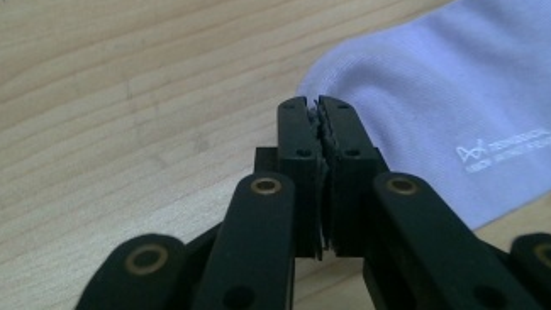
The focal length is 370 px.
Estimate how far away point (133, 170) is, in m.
0.133
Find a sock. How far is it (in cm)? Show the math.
Location: (467, 73)
Edges: (455, 3), (547, 190)
Span in pixels = √((547 − 455)² + (190 − 3)²) = 208 px
Physical span ≈ 8.0 cm
Distance = focal length × physical span / span in pixels = 370 × 8.0 / 208 = 14.2 cm
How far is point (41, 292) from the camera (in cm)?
11.6
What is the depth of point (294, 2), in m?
0.168
